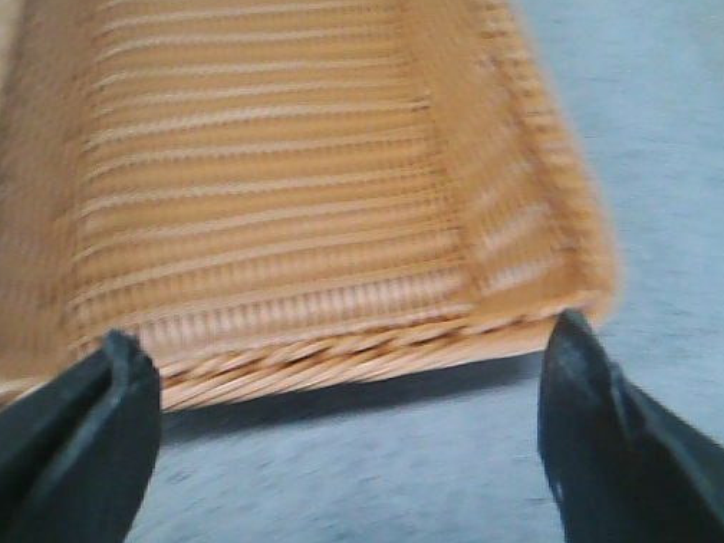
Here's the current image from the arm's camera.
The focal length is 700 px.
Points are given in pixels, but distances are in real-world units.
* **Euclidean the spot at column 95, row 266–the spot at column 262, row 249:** 7.1 cm
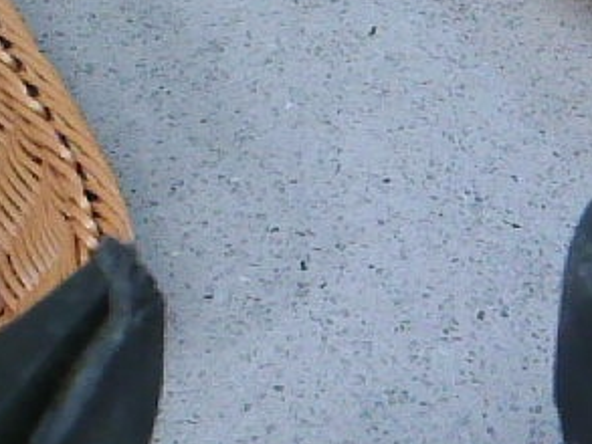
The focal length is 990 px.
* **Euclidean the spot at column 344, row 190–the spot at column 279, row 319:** 5.6 cm
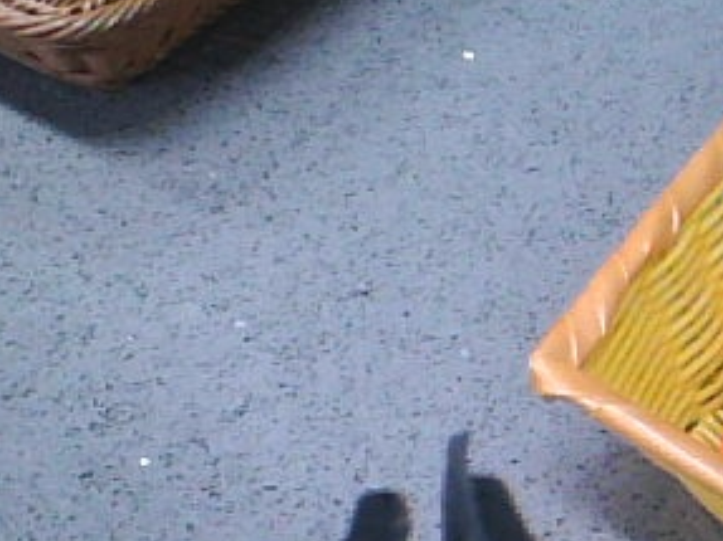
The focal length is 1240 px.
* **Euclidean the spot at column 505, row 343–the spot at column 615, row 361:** 8.0 cm
